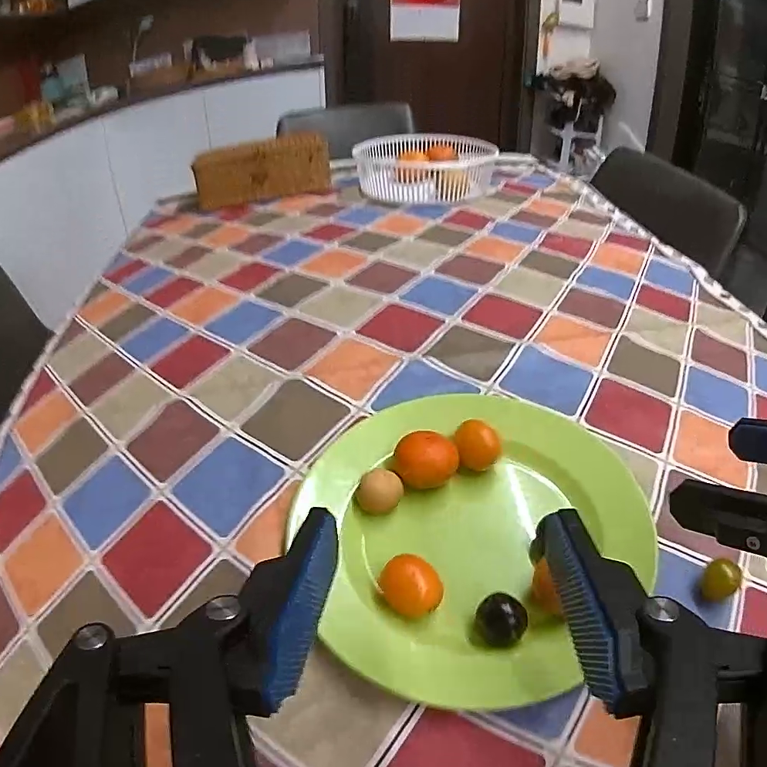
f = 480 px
Pick the nearer of the white basket at <393, 181> and the orange at <424, 460>. Format: JSON
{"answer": "orange"}
Tell me the distance between the white basket at <393, 181> and the woven box at <274, 167>. Answer in inches. Format: JSON
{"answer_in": 9.0}
Can I get the width of the orange at <424, 460>, in inches? Format: JSON
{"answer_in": 1.6}
